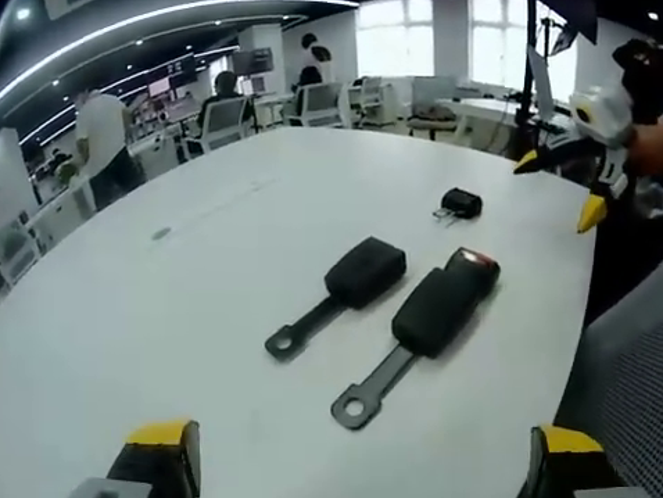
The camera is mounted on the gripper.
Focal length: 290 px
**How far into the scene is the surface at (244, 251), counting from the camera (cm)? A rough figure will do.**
About 37 centimeters from the camera.

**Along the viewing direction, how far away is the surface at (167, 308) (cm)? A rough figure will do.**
The depth is 29 centimeters.

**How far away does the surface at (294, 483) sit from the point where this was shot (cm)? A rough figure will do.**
That's 14 centimeters.

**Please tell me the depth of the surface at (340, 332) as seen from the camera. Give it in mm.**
Approximately 242 millimeters.

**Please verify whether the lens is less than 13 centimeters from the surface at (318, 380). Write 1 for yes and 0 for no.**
0

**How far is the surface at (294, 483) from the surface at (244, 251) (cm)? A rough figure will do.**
Roughly 28 centimeters.

